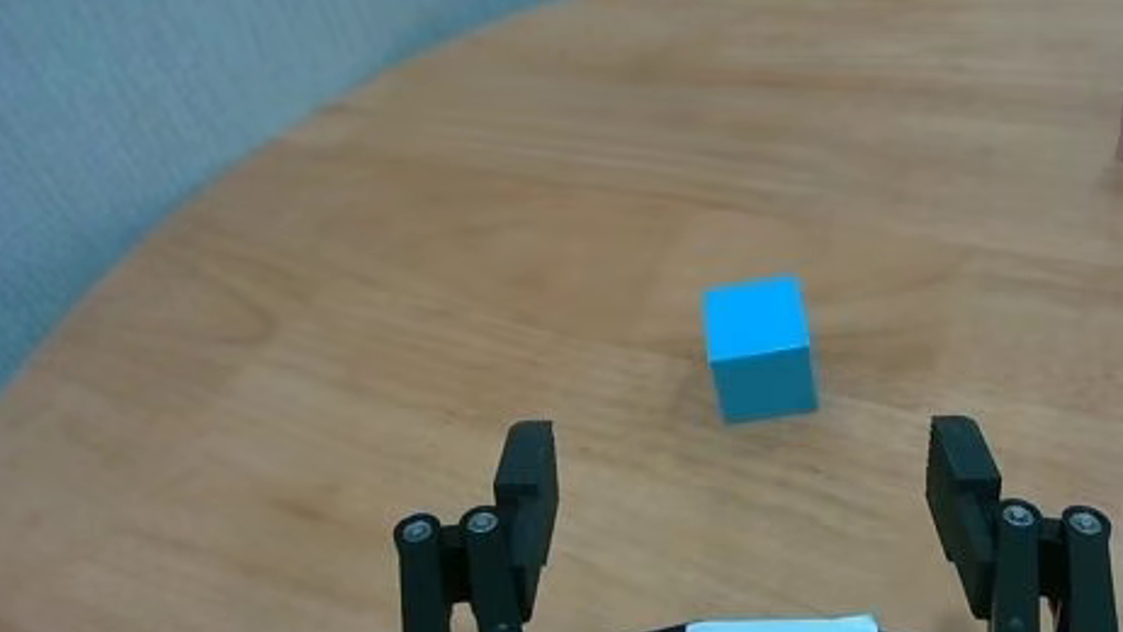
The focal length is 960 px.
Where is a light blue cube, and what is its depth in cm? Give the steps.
Location: (754, 322)
Endpoints: (749, 284), (768, 416)
Size in pixels = sqrt((768 - 749)^2 + (416 - 284)^2) = 133 px
Real size ≈ 4.1 cm
Distance = focal length * real size / size in pixels = 960 * 4.1 / 133 = 29.6 cm
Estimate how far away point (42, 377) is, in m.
0.369
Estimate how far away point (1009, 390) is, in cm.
28.7
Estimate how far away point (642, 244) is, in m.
0.369
